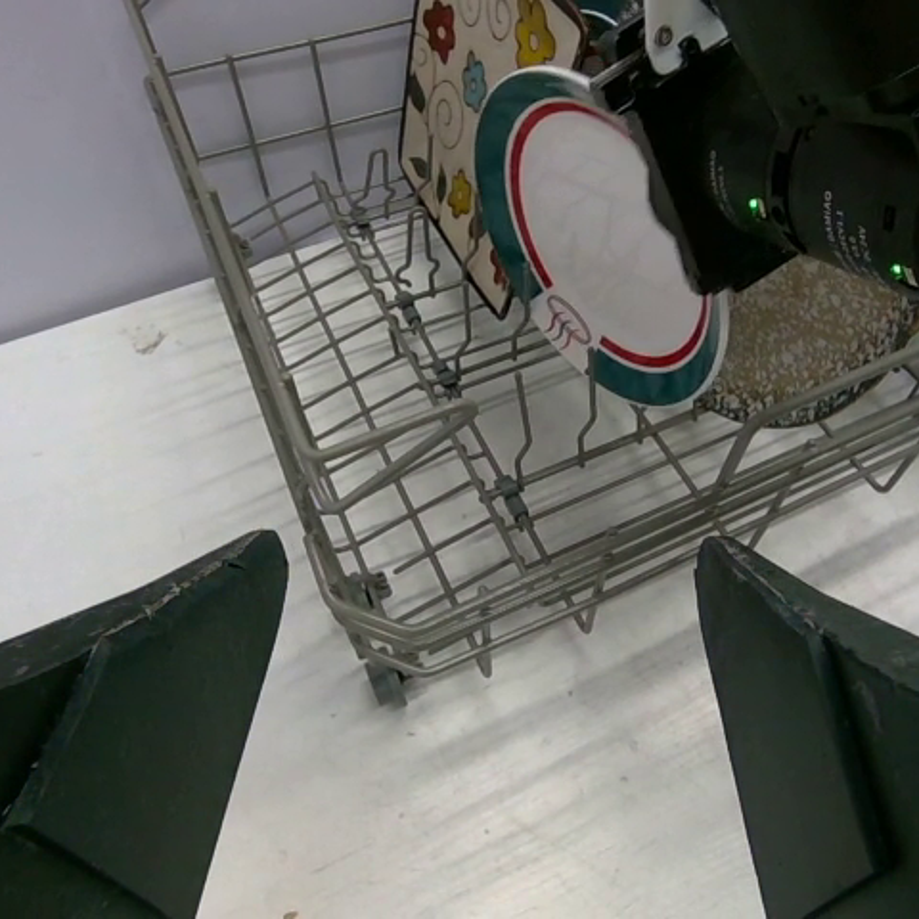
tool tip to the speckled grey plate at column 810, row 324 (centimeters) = 33.9
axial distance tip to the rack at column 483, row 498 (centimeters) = 20.3
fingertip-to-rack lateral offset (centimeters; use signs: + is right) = -1.5
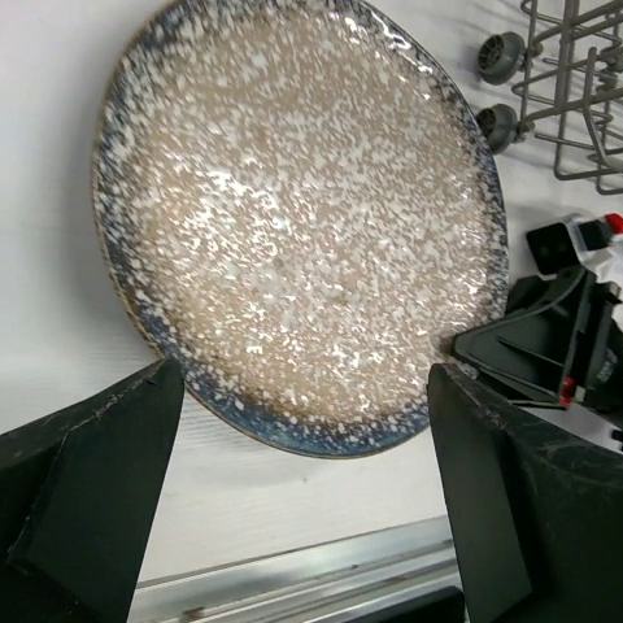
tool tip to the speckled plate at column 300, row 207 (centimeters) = 16.5
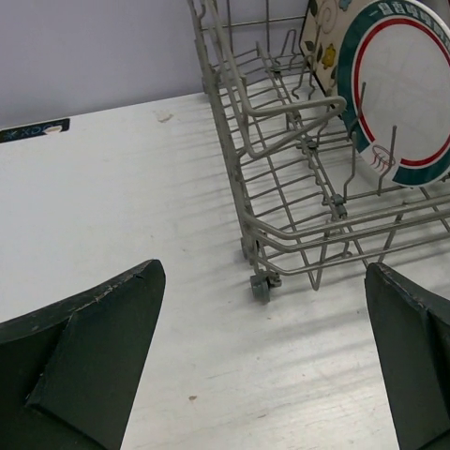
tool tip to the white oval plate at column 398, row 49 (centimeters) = 33.0
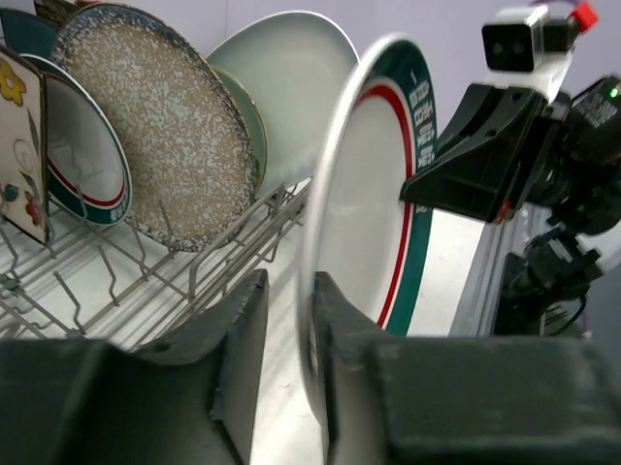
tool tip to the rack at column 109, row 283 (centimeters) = 40.4
